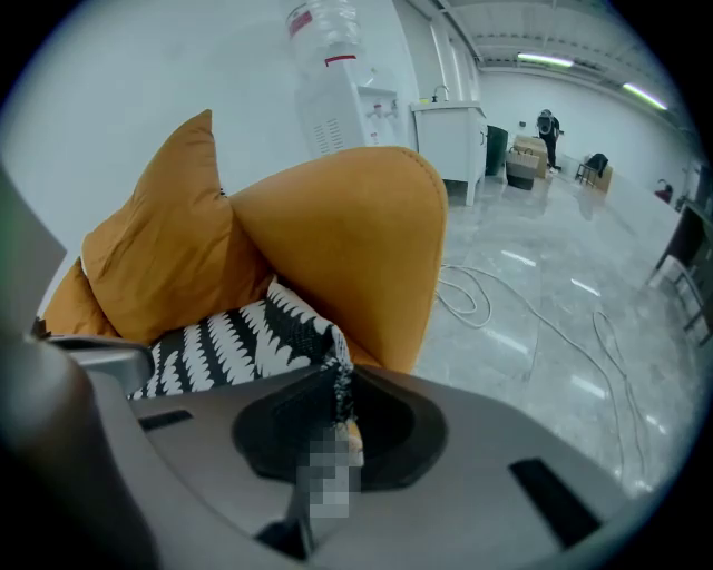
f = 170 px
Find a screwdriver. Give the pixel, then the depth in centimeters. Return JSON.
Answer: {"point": null, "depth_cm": null}
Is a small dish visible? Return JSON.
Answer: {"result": false}
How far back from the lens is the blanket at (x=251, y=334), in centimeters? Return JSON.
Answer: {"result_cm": 21.6}
